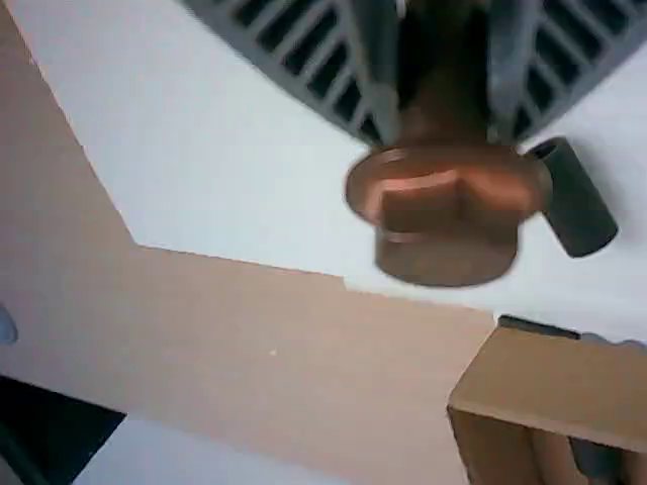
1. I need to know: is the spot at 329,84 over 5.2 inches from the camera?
No.
